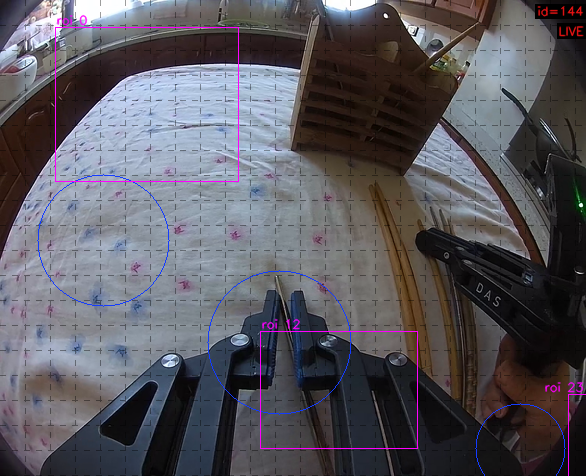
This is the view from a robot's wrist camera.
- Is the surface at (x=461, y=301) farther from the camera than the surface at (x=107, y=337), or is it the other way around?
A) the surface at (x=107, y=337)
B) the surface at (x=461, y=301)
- B) the surface at (x=461, y=301)
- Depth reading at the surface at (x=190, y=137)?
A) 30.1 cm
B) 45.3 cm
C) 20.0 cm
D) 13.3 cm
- C) 20.0 cm
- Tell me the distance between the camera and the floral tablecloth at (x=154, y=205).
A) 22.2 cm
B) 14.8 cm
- B) 14.8 cm
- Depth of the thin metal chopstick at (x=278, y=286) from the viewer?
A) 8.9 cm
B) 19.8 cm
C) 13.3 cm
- C) 13.3 cm
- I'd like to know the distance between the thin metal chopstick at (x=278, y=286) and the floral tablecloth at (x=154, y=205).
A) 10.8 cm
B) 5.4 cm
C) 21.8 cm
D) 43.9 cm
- A) 10.8 cm
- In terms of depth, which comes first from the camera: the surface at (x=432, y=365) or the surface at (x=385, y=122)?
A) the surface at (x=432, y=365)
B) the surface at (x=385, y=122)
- A) the surface at (x=432, y=365)
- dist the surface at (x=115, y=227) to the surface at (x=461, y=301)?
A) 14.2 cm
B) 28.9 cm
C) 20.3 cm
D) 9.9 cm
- B) 28.9 cm
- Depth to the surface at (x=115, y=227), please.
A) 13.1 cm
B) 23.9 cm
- A) 13.1 cm
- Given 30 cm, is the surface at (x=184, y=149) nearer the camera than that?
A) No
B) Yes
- B) Yes
